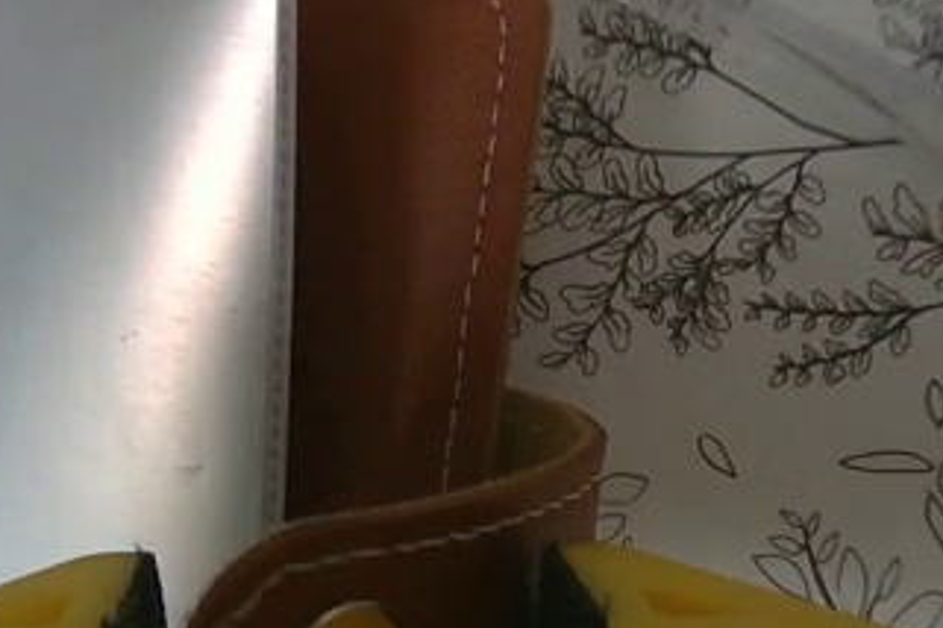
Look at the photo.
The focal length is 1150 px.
depth of the brown snap strap seen at (406,620)
(Unit: mm) Leave out the unit.
87

Tell me the sideways offset of the brown snap strap seen at (406,620) relative to the end effector. (Unit: mm) Leave out the unit. Positive means left.
-4

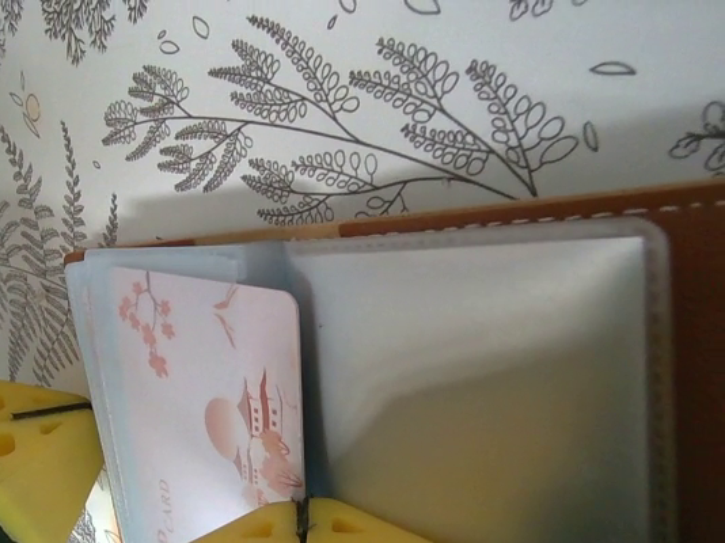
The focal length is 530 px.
depth of the pink VIP card seen at (216,407)
(Unit: mm) Leave out the unit.
101

Tell me the sideways offset of the pink VIP card seen at (216,407) relative to the end effector. (Unit: mm) Leave out the unit. Use signs: + is left.
16

